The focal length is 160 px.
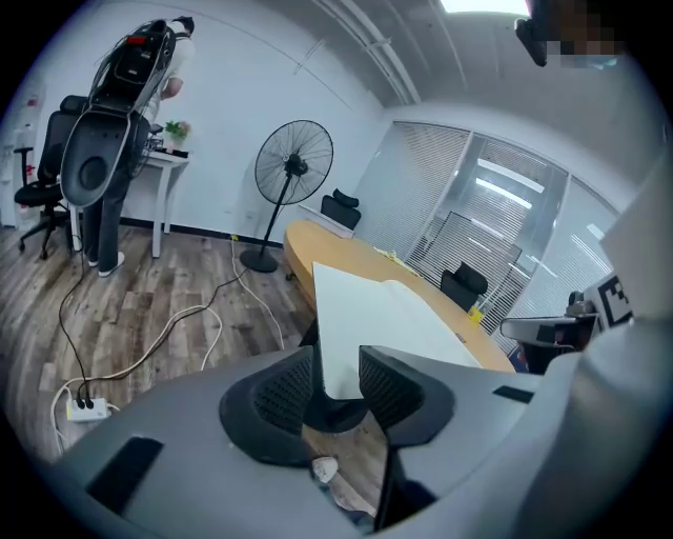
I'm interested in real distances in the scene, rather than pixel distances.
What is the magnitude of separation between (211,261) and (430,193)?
2.17m

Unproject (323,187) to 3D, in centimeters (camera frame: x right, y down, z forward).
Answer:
(-17.3, -100.5, 186.5)

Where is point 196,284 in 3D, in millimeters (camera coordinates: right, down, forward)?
(-977, 119, 882)

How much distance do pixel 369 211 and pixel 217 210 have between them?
1.73m

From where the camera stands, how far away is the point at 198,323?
68.1 cm

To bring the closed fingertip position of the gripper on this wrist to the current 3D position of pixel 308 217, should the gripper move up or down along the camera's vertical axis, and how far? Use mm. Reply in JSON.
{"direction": "up", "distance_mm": 274}

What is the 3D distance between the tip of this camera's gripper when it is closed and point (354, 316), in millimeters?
70

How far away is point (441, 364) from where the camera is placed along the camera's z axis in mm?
66

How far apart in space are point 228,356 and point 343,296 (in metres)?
0.81

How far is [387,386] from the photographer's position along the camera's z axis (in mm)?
70

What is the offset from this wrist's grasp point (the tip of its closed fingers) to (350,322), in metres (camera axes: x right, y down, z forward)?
(0.007, 0.006, 0.057)

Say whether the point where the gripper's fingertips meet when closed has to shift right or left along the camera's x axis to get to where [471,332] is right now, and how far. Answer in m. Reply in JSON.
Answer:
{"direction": "right", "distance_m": 0.432}

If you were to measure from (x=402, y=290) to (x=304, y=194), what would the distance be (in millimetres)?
1293

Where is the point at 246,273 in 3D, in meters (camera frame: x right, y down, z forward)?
(-0.804, 0.049, 1.296)

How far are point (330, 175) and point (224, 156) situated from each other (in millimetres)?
1212

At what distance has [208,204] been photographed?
1298mm

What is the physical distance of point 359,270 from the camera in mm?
357

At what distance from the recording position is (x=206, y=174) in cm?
112.6

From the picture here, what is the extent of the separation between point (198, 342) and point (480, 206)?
227.3 cm

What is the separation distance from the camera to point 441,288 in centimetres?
100.7

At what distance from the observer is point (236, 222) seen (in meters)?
1.57

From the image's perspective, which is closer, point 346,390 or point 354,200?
point 346,390

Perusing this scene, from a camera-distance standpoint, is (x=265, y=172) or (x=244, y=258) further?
(x=244, y=258)

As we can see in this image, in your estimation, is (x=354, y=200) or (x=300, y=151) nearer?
(x=300, y=151)

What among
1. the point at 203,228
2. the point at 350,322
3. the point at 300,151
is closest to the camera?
the point at 350,322

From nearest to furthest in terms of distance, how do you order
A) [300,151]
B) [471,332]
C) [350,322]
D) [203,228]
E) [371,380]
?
1. [371,380]
2. [350,322]
3. [471,332]
4. [300,151]
5. [203,228]

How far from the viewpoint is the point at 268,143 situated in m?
1.08
